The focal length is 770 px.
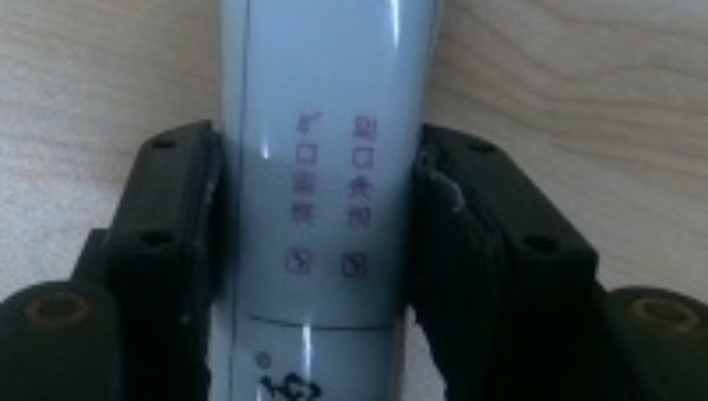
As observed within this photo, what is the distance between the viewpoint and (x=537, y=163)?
127mm

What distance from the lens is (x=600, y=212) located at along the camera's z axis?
0.13 metres

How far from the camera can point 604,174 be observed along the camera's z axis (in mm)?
129

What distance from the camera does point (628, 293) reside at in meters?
0.08

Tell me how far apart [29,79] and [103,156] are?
1.6cm

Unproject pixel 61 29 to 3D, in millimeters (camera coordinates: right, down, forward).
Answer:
(-45, -26, 111)

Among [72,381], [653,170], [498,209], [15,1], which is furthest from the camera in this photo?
[653,170]

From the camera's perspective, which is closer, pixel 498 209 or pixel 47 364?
pixel 47 364

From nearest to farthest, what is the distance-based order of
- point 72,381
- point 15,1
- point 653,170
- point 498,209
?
point 72,381
point 498,209
point 15,1
point 653,170

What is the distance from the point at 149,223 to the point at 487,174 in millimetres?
38

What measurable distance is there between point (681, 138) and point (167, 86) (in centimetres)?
8.2

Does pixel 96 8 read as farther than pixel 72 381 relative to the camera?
Yes

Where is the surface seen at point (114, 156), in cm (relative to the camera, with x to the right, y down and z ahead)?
(-3.8, -0.7, 11.6)

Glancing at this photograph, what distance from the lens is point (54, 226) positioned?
117 millimetres

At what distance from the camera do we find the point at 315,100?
85 millimetres

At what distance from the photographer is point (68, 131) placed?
114 millimetres

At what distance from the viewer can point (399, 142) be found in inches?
3.45

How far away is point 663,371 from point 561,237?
0.02 metres

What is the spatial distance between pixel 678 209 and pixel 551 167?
0.02 m

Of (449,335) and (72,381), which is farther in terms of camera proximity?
(449,335)

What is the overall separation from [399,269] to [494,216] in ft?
0.05

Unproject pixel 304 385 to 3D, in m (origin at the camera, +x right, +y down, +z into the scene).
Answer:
(-0.006, 0.021, 0.090)

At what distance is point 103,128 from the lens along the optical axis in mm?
115
